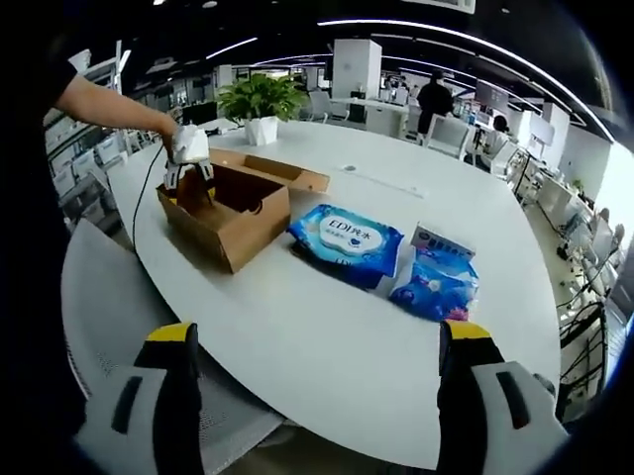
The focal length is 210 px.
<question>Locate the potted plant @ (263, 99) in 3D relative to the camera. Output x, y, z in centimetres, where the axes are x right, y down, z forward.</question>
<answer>-21.8, -53.2, 68.1</answer>
